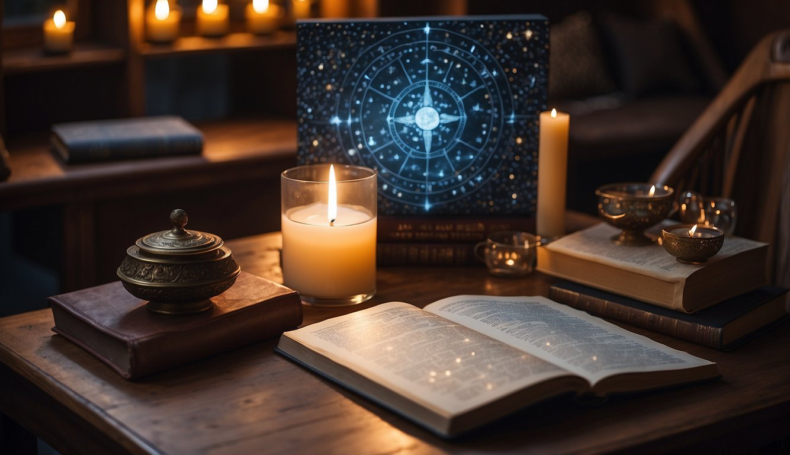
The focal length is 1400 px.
Order the dark blue book at (125, 139) and the book page at (425, 356) by distance to the camera: which is closest?
[A] the dark blue book
[B] the book page
Answer: B
how far is it the open book at (482, 355) to the dark blue book at (125, 139)
[A] 28.3cm
[B] 170.4cm
[C] 93.7cm
[D] 51.5cm
Answer: C
how far apart the book page at (425, 356) and the closed book at (172, 333)
[A] 6.4cm
[B] 11.1cm
[C] 19.3cm
Answer: C
Along whichever side is longest, how long is the dark blue book at (125, 139)?
[A] 20.1cm
[B] 13.8cm
Answer: A
how long the open book at (482, 355) in real life
[A] 15.0cm
[B] 33.1cm
[C] 72.7cm
[D] 6.8cm
Answer: B
